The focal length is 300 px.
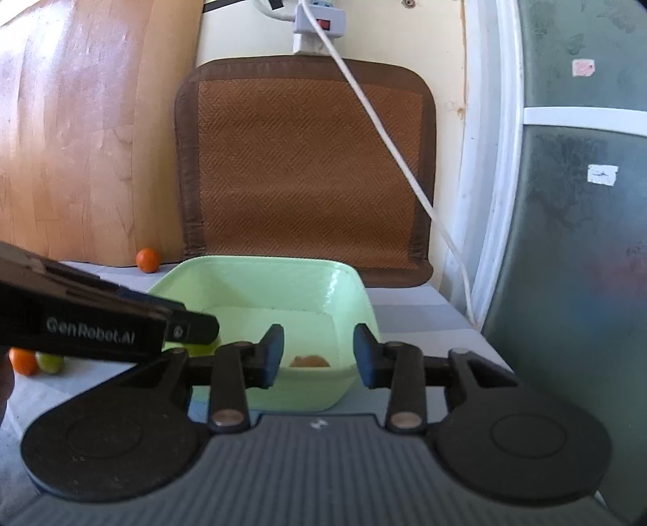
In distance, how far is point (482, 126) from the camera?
0.377m

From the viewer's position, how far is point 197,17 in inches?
12.49

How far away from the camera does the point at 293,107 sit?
0.371 meters

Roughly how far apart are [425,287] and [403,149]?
0.203 m

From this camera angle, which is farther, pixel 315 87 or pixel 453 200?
pixel 453 200

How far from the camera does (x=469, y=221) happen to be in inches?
17.24

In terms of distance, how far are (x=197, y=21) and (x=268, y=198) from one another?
31.2cm

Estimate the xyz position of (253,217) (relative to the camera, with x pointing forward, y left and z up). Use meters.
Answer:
(0.431, 0.095, 0.064)

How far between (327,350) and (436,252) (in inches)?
12.49

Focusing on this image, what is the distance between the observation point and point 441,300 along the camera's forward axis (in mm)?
358

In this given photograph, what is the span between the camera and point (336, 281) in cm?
29.2

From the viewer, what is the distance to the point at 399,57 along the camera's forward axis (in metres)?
0.373

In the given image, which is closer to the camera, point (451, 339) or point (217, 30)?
point (451, 339)

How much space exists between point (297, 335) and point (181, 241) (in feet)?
0.922

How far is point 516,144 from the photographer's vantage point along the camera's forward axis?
30.6cm

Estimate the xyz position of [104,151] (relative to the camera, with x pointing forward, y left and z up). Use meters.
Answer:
(0.360, 0.334, 0.171)

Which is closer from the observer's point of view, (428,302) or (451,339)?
(451,339)

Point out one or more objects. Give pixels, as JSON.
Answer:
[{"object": "tan fruit", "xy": [309, 361]}]
